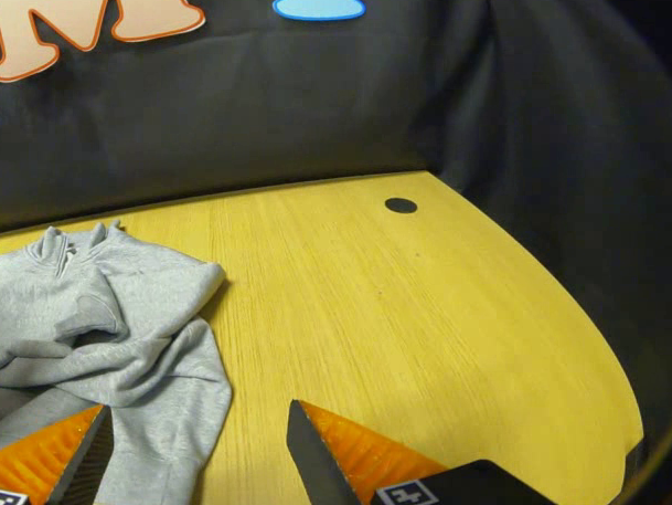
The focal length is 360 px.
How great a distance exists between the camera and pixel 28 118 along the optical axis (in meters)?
0.389

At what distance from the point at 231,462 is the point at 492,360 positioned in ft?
0.870

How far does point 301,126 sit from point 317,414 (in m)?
0.563

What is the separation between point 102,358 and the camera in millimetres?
228

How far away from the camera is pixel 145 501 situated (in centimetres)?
16.3

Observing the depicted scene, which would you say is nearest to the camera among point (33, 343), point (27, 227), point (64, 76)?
point (33, 343)

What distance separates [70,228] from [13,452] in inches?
24.20

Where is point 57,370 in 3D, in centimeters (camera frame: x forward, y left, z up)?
(22.1, 23.2, -12.1)

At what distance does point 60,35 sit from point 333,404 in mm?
683

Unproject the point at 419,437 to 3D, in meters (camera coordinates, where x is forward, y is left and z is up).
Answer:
(0.252, -0.084, -0.163)

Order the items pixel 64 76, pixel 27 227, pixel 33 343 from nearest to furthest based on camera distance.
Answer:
pixel 33 343 → pixel 64 76 → pixel 27 227

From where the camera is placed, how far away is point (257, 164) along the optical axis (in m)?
0.605

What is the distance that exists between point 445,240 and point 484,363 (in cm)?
23.2

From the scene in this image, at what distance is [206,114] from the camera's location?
1.712ft

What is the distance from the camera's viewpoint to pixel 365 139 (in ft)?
2.123

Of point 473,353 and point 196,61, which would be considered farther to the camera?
point 196,61

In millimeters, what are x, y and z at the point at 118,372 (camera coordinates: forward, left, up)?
(233, 170, -115)

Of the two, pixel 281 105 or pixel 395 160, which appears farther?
pixel 395 160

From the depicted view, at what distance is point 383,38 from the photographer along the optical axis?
54.7cm

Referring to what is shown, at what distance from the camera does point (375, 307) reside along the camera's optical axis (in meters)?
0.384

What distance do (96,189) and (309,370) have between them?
52.0cm

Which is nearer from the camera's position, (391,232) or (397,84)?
(391,232)

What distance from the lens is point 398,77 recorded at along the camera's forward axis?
1.955ft
